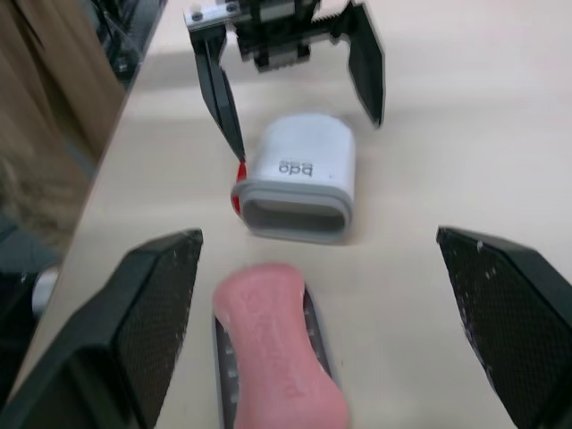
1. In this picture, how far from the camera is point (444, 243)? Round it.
Maybe 10 cm.
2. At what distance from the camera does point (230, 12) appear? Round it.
Estimated at 19 cm.
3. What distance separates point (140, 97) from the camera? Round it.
Maybe 35 cm.
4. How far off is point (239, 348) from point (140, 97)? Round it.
Straight line: 29 cm.
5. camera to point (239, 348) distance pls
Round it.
Its depth is about 16 cm.
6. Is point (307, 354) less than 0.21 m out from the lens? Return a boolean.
true
